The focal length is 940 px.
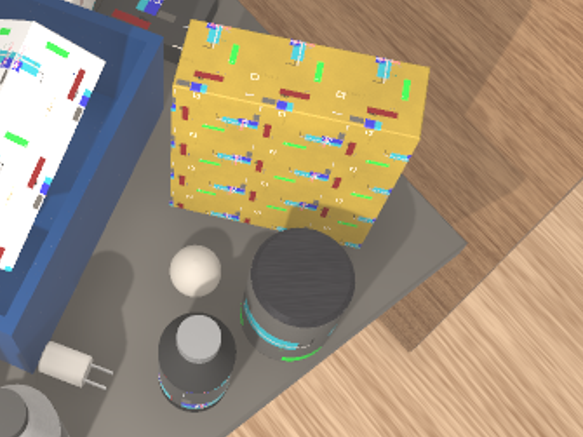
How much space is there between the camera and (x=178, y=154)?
70.5cm

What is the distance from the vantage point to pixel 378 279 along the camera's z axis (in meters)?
0.803

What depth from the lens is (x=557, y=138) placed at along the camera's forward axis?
946 mm

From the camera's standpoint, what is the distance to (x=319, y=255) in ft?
2.250

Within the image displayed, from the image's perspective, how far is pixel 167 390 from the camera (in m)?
0.709

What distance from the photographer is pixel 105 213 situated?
0.766 metres

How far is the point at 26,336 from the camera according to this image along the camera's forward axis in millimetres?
669
